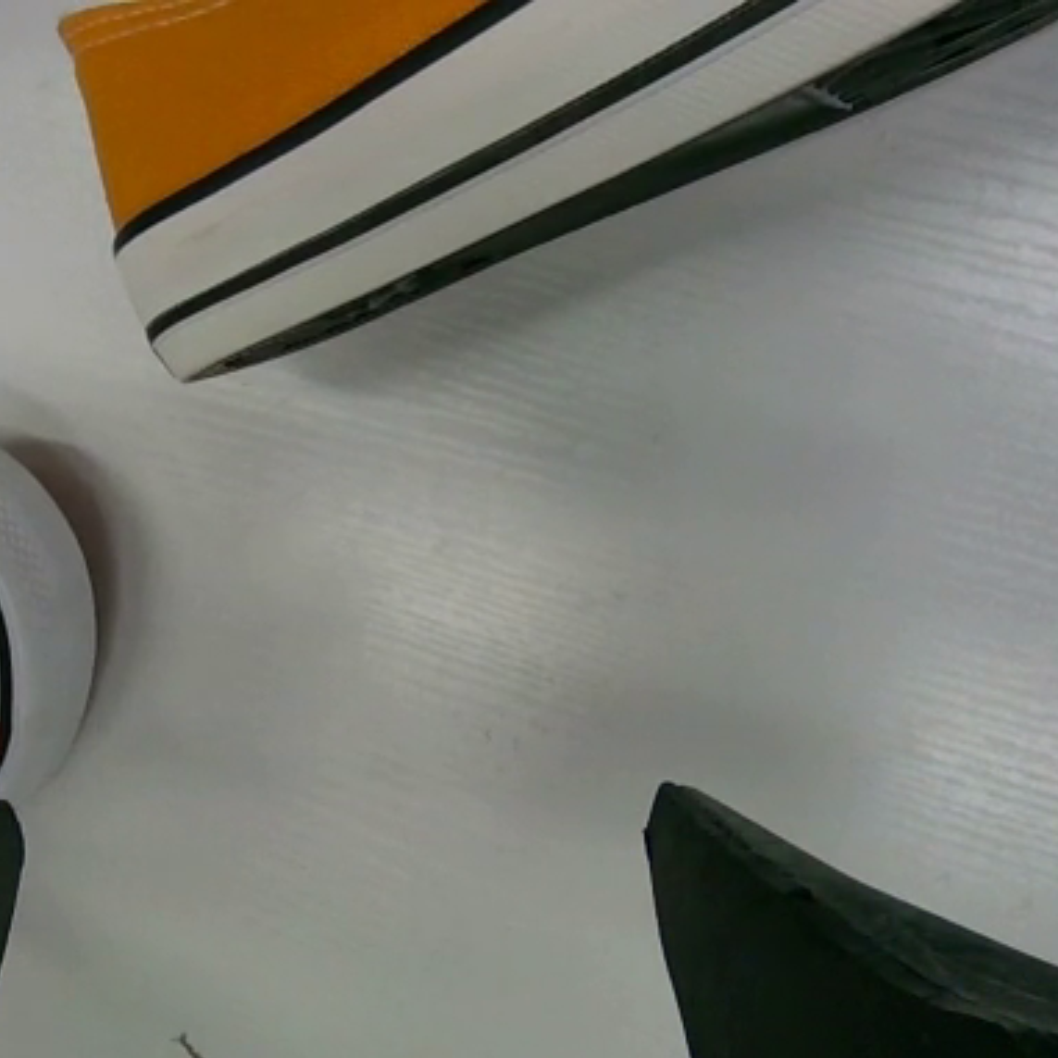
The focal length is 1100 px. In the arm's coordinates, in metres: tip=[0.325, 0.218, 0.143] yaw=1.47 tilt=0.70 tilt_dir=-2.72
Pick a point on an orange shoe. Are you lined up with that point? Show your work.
Orange shoe: at (317, 159)
Going straight down, the gripper lands at: (540, 629)
Offset right in the image ~ -0.018 m
Offset up in the image ~ 0.089 m
Image right, in the arm's axes = (cos(yaw), sin(yaw)) = (cos(1.47), sin(1.47)) = (0.101, 0.995)
Image up, in the arm's axes = (-sin(yaw), cos(yaw)) = (-0.995, 0.101)
Move = offset right * image right + offset up * image up = -0.018 * (0.101, 0.995) + 0.089 * (-0.995, 0.101) = (-0.090, -0.009) m
Target = tip + move = (0.325, 0.218) + (-0.090, -0.009) = (0.235, 0.209) m
Length of the move = sqrt((-0.090)**2 + (-0.009)**2) = 0.090 m
Lined up (within 0.02 m)? 0.090 >= 0.02, so no
